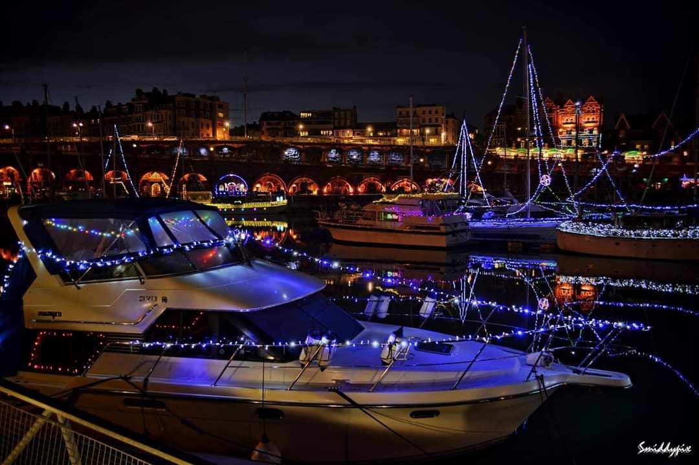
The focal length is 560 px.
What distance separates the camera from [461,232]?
107ft

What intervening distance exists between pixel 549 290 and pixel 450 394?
13974 millimetres

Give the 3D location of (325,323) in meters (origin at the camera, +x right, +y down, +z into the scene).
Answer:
(-0.38, 1.45, 8.97)

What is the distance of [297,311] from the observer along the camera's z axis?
881 cm

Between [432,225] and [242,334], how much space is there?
80.9ft

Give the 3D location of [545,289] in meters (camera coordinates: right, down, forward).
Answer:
(7.06, 2.05, 20.25)

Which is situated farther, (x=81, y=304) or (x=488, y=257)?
(x=488, y=257)

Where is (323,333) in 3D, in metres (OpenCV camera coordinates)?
(-0.40, 1.55, 8.64)

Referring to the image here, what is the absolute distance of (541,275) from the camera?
23.2 meters

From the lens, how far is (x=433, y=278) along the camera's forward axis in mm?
23484

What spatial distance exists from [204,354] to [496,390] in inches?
162

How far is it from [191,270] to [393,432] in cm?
397

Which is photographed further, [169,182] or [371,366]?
[169,182]

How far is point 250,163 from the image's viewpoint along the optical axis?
78.9 meters

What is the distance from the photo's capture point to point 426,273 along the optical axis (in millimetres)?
24734

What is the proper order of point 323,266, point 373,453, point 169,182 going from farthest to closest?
point 169,182 > point 323,266 > point 373,453

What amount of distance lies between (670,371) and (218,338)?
9237mm

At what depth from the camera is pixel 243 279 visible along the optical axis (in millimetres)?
9016

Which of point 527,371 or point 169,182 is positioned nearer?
point 527,371

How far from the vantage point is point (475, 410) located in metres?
7.51

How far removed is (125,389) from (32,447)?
242cm

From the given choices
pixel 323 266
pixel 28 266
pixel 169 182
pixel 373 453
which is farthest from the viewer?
pixel 169 182

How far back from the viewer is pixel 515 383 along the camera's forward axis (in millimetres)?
7660
